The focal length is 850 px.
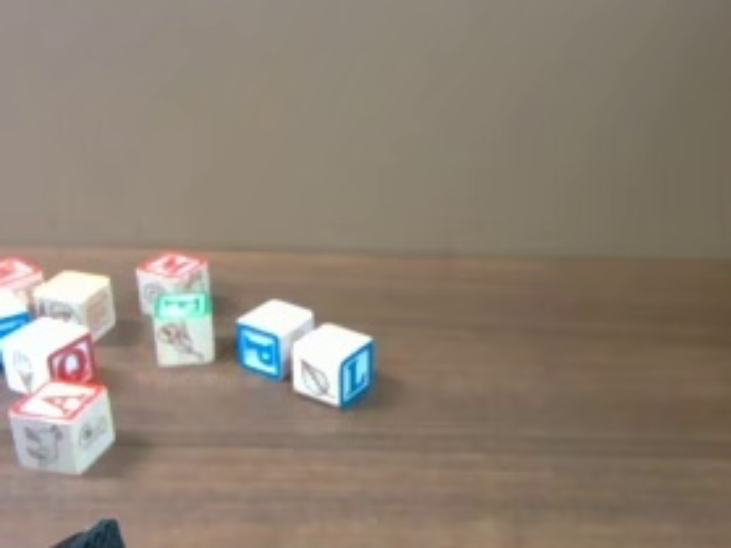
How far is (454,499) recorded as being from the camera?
1.286 feet

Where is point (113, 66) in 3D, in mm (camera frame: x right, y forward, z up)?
(-159, 592, 135)

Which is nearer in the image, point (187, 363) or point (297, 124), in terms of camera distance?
point (187, 363)

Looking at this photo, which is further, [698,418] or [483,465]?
[698,418]

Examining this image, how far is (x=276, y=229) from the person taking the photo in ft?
2.089

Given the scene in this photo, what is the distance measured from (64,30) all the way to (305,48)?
149 mm

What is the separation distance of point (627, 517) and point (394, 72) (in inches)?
13.28

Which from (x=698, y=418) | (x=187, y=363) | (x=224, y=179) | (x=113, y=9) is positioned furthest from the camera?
(x=224, y=179)

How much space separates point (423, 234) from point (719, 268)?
0.228m

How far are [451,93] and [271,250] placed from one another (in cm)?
17.4

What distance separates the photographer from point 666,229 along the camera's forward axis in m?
0.620

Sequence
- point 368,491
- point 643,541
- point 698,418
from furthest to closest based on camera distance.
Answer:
1. point 698,418
2. point 368,491
3. point 643,541

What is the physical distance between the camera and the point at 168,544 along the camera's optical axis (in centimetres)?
37.5

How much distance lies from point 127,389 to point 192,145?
0.649ft

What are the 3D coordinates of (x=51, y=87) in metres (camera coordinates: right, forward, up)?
(-0.199, 0.601, 0.121)

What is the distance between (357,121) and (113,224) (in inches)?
7.36

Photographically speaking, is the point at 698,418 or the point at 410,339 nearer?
the point at 698,418

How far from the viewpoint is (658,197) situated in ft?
2.000

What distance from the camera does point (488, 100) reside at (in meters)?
0.586

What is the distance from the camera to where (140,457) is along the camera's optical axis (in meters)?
0.430

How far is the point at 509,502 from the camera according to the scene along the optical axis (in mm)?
390

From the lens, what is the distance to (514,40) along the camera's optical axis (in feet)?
1.857

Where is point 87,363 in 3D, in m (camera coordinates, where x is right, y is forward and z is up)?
(-0.141, 0.480, -0.046)
